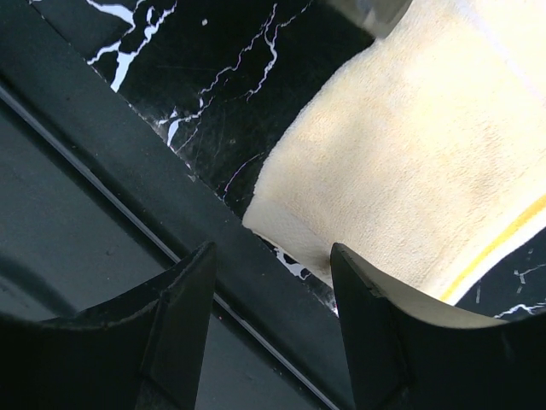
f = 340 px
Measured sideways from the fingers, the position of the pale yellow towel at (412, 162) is 6.9 centimetres to the right.
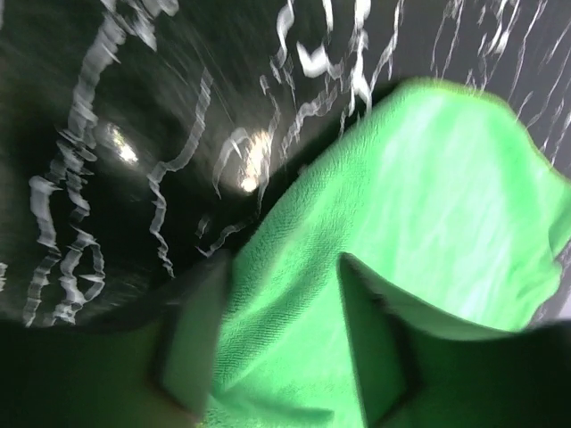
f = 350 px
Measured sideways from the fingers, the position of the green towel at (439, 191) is 10.2 centimetres to the right.
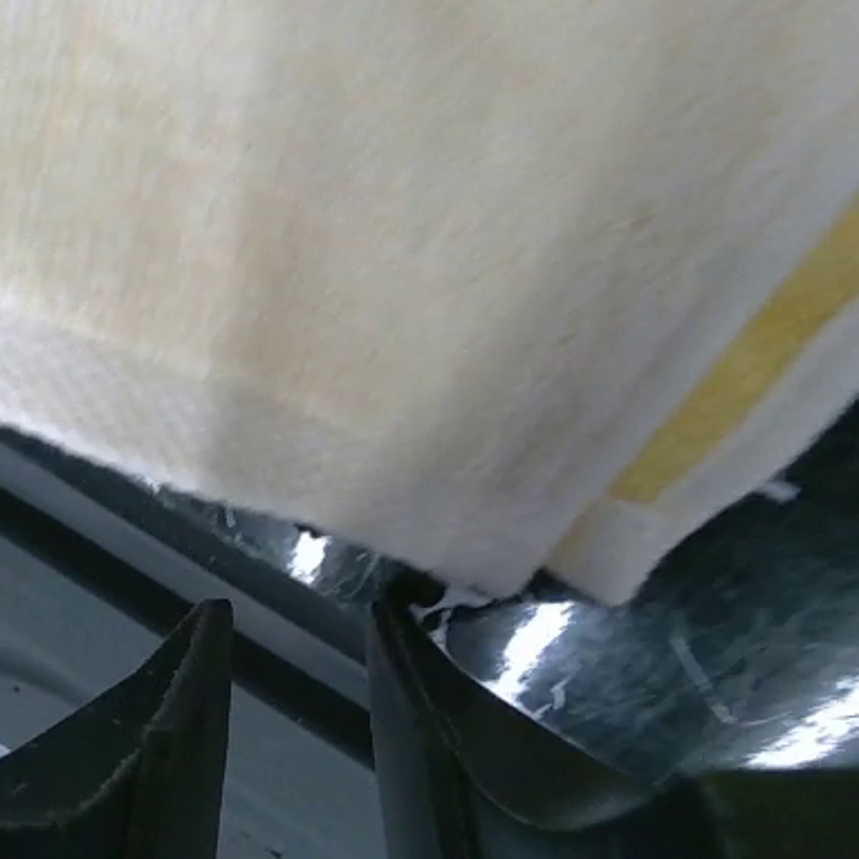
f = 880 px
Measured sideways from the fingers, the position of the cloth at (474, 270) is 1.9 centimetres to the right.
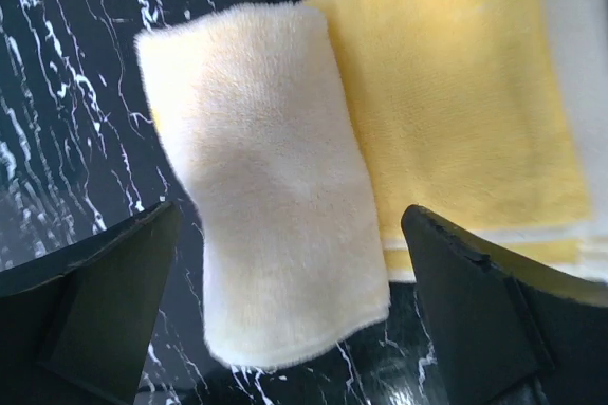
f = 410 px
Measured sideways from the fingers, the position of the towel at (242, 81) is 1.8 centimetres to the left.
